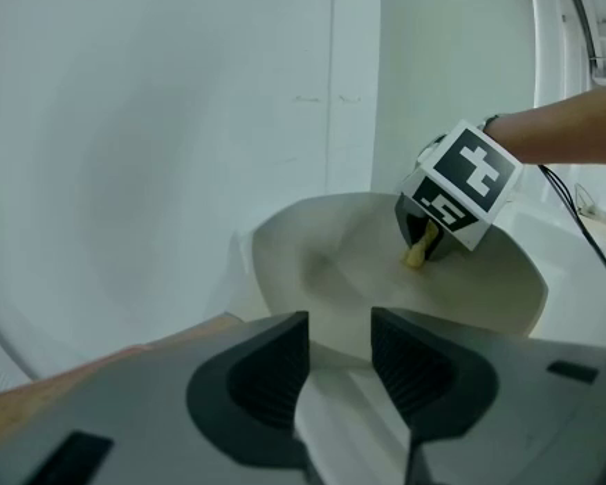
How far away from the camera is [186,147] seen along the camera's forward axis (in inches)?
10.28

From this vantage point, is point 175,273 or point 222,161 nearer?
point 222,161

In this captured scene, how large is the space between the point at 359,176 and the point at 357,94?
0.478 ft

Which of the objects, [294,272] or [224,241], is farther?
[224,241]

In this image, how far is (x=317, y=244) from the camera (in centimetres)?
32.5

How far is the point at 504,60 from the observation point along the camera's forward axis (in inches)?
17.19

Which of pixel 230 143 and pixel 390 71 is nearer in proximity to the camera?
pixel 230 143

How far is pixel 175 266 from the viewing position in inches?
13.39

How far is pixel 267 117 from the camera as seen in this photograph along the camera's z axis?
27.1cm

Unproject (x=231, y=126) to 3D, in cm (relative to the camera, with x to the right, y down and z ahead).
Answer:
(-10.6, -15.8, 26.4)

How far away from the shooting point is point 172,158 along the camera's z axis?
0.26 meters

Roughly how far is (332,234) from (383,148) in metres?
0.34

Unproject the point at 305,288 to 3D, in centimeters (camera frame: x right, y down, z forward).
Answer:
(0.2, 6.0, 27.3)

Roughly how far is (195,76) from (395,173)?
1.769 ft

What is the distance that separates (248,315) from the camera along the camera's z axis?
0.488 feet

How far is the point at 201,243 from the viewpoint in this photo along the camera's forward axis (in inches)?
13.18

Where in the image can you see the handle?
[38,392]

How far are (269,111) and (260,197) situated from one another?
0.13m
